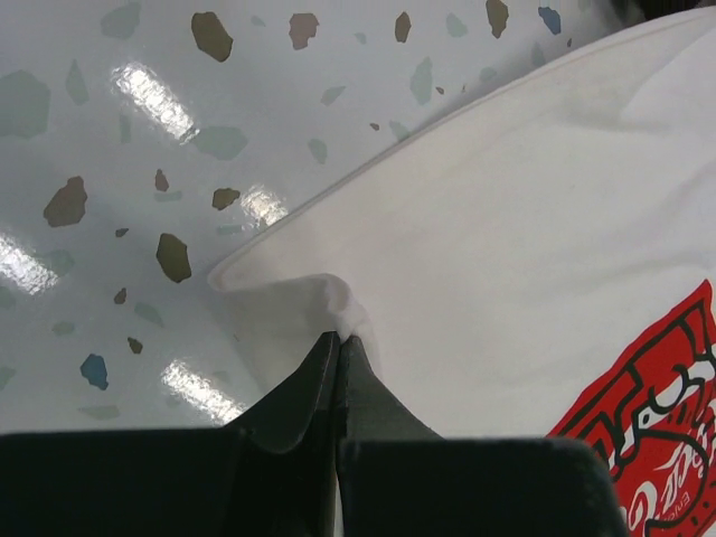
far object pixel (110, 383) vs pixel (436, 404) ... pixel (436, 404)
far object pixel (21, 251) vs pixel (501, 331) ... pixel (501, 331)
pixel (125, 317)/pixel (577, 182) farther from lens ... pixel (577, 182)
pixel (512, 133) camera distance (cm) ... 24.4
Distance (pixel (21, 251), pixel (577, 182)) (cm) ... 28.8
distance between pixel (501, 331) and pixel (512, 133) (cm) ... 11.6
